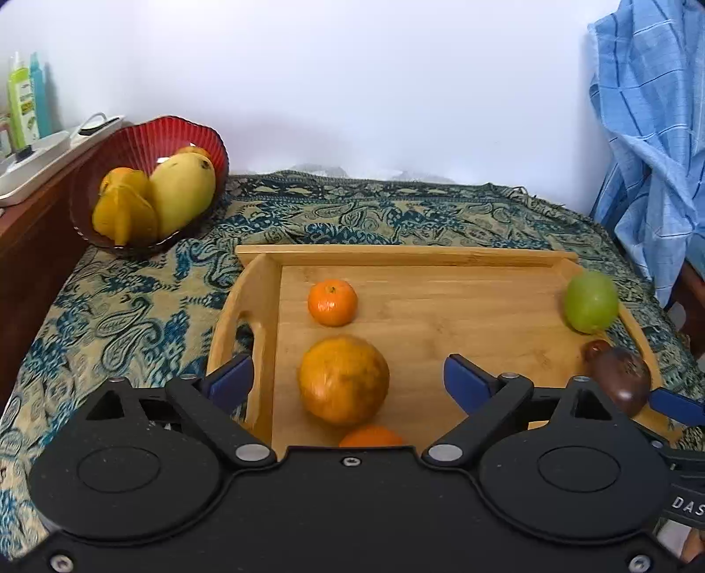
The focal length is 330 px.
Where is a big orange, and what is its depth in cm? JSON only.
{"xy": [344, 378], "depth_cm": 16.7}
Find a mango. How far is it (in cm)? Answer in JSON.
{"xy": [183, 194], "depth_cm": 30.1}
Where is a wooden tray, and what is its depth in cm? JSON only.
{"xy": [440, 308], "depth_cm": 27.2}
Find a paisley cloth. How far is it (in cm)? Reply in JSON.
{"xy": [131, 308], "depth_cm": 25.5}
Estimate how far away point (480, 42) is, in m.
0.416
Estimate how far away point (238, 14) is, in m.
0.369
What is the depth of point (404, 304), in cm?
27.2
